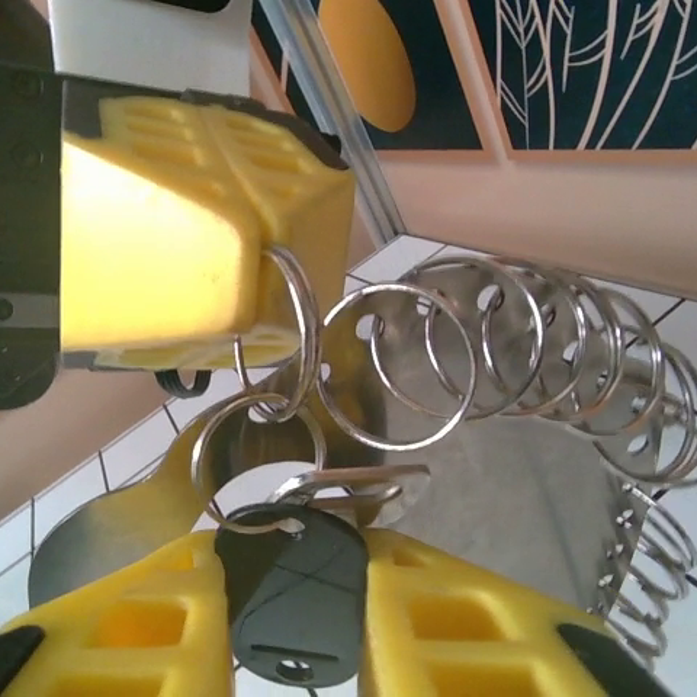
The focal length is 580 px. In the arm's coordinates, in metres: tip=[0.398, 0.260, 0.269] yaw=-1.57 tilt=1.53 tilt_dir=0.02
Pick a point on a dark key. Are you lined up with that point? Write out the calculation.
Dark key: at (299, 596)
Spot straight below the gripper: (296, 566)
Gap right in the picture ~ 0.001 m
Gap up in the picture ~ -0.006 m
Picture right, in the arm's axes = (cos(yaw), sin(yaw)) = (cos(-1.57), sin(-1.57)) = (0.001, -1.000)
Picture up, in the arm's axes = (-sin(yaw), cos(yaw)) = (1.000, 0.001)
Move = gap right * picture right + gap up * picture up = 0.001 * (0.001, -1.000) + (-0.006) * (1.000, 0.001) = (-0.006, -0.001) m
Target = tip + move = (0.398, 0.260) + (-0.006, -0.001) = (0.392, 0.259) m
Length of the move = sqrt((-0.006)**2 + (-0.001)**2) = 0.006 m
Lined up (within 0.02 m)? 0.006 < 0.02, so yes
